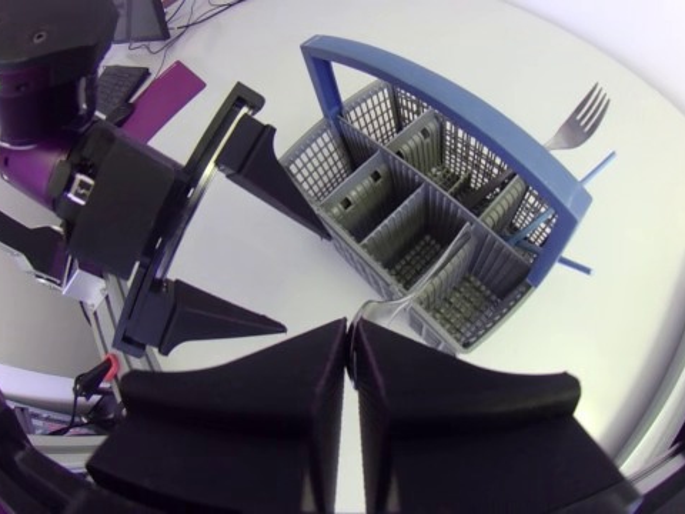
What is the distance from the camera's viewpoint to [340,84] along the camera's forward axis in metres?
0.45

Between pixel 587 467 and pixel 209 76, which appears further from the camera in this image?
pixel 209 76

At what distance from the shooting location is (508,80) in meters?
0.38

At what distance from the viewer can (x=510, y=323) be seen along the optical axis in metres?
0.29

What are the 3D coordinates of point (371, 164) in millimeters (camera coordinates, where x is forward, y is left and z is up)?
(264, -24, 77)

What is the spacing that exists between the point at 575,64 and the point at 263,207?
550 mm

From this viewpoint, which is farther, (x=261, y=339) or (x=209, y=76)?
(x=209, y=76)

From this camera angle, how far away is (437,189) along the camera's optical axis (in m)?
0.23

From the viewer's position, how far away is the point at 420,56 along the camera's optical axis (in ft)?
1.43

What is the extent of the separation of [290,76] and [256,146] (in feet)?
1.36

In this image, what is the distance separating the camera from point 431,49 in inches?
17.21

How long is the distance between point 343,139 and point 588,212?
11.54 inches

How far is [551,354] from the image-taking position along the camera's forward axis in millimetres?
266

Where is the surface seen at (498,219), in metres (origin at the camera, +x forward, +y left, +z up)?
(0.227, -0.119, 0.028)

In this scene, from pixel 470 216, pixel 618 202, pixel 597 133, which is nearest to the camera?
pixel 470 216

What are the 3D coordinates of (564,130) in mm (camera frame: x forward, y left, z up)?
(187, -165, 93)

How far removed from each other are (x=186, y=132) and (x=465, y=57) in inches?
19.88

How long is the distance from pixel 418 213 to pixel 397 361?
22.3cm

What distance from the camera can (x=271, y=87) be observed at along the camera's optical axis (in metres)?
0.50

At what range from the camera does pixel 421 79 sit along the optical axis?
141 millimetres

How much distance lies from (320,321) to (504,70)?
0.45 metres

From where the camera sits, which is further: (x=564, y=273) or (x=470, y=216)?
(x=564, y=273)

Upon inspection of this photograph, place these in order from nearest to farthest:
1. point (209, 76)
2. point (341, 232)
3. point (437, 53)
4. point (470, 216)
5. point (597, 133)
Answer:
point (470, 216)
point (341, 232)
point (597, 133)
point (437, 53)
point (209, 76)
